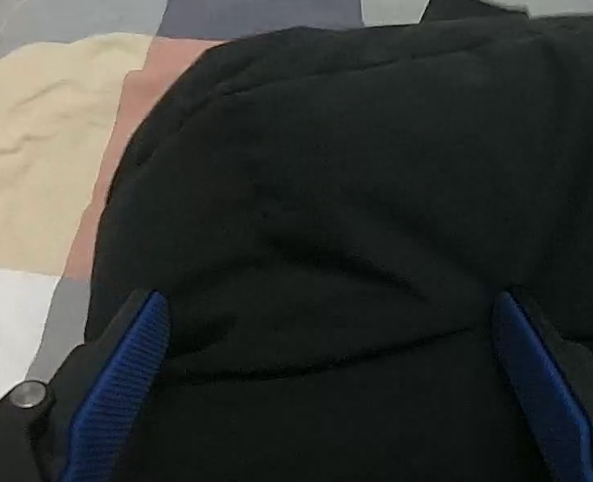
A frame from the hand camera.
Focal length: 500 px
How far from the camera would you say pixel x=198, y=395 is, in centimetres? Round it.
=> Pixel x=198, y=395 sits about 12 centimetres away.
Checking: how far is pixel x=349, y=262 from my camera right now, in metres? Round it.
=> The camera is 0.12 metres from pixel x=349, y=262.
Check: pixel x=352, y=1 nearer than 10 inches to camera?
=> no
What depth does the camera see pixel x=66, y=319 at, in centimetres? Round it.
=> The camera is 25 centimetres from pixel x=66, y=319.
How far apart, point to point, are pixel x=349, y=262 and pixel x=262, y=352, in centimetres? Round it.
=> I'd say 3 centimetres.
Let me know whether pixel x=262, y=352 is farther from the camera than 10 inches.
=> no
